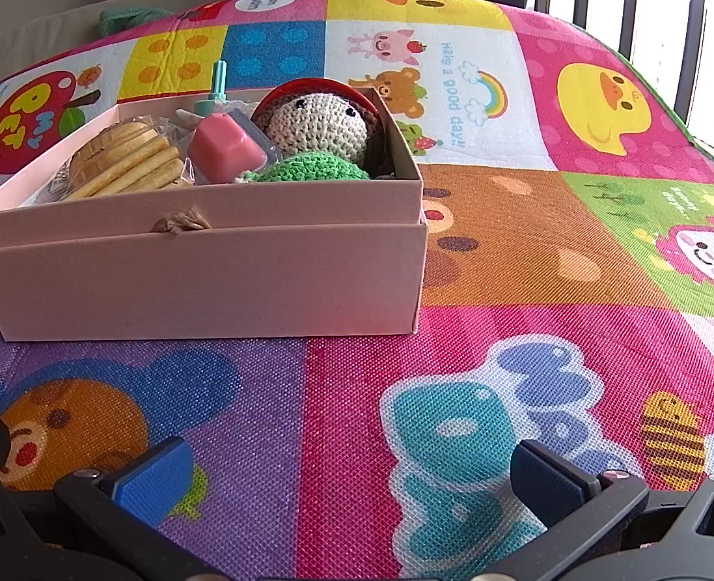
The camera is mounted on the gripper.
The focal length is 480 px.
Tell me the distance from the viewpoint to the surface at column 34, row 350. That's 19 centimetres.
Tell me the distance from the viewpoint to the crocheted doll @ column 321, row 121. That's 23 centimetres.
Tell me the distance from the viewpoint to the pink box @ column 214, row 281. That's 18 centimetres.
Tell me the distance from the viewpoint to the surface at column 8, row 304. That's 18 centimetres.
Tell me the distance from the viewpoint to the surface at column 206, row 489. That's 14 centimetres.
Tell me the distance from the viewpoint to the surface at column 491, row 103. That's 41 centimetres.
